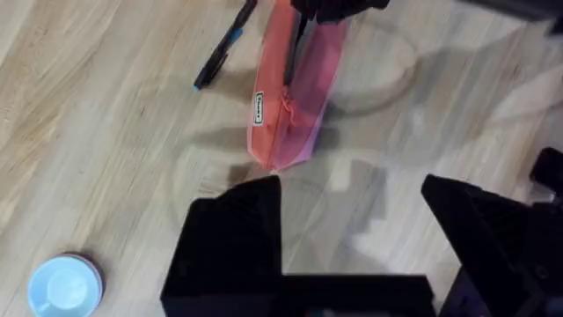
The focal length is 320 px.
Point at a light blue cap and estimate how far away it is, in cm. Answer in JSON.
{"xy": [61, 286], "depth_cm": 37.0}
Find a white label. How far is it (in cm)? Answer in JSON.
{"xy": [259, 109], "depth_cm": 34.0}
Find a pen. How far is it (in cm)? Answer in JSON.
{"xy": [218, 57], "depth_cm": 38.3}
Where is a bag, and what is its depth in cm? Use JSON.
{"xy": [290, 97], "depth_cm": 30.5}
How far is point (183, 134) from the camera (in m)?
0.387
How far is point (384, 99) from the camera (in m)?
0.397
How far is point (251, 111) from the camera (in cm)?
36.5
